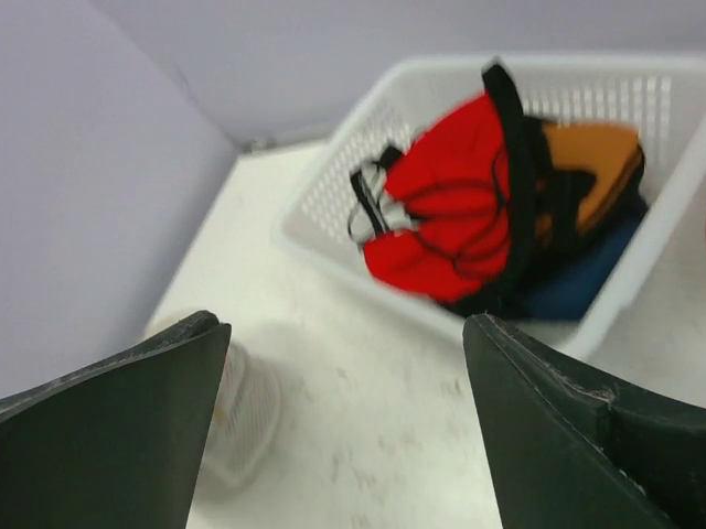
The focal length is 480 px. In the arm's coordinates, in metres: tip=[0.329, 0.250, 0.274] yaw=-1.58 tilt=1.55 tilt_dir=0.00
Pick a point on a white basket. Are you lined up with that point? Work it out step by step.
White basket: at (670, 94)
Where the gripper would land if it went straight down: (552, 498)
Offset right in the image ≈ 0.170 m
Offset up in the image ≈ 0.243 m
Image right, in the arm's axes = (cos(yaw), sin(yaw)) = (cos(-1.58), sin(-1.58)) = (-0.009, -1.000)
Image up, in the arm's axes = (-sin(yaw), cos(yaw)) = (1.000, -0.009)
Move = offset right × image right + offset up × image up = 0.170 × (-0.009, -1.000) + 0.243 × (1.000, -0.009) = (0.241, -0.172) m
Target = tip + move = (0.329, 0.250) + (0.241, -0.172) = (0.570, 0.078) m
Length of the move = √(0.241² + (-0.172)²) = 0.296 m
Lined up (within 0.02 m)? 0.296 ≥ 0.02, so no
